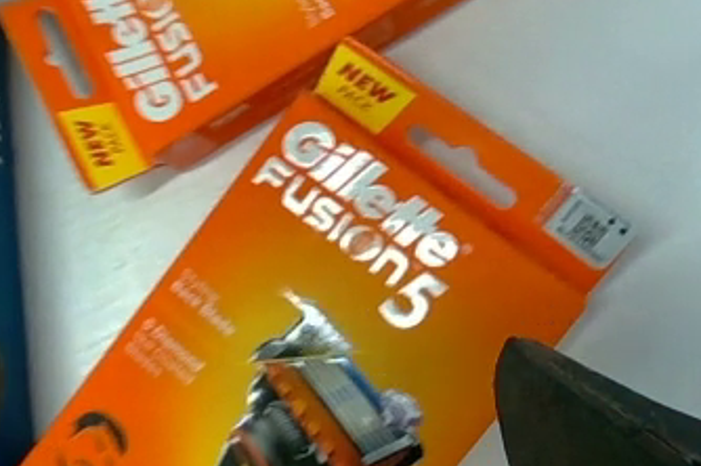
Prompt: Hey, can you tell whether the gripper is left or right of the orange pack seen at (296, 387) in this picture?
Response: Left

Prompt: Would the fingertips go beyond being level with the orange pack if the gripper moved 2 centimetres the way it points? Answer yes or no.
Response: No

